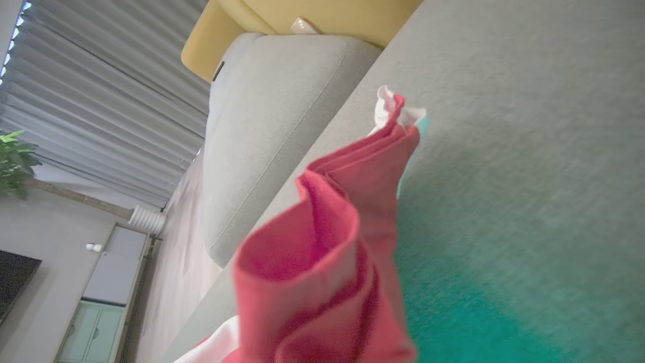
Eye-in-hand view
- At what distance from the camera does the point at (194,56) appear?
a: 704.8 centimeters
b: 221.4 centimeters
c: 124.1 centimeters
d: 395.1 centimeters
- b: 221.4 centimeters
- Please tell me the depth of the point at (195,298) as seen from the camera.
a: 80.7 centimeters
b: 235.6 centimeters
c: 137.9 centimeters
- c: 137.9 centimeters
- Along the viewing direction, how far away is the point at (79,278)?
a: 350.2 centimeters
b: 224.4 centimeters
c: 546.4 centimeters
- b: 224.4 centimeters
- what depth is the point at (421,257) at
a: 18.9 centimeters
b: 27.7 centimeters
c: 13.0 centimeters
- c: 13.0 centimeters
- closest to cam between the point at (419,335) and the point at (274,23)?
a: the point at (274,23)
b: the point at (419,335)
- b: the point at (419,335)
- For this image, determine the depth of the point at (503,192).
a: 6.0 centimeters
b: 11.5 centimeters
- b: 11.5 centimeters
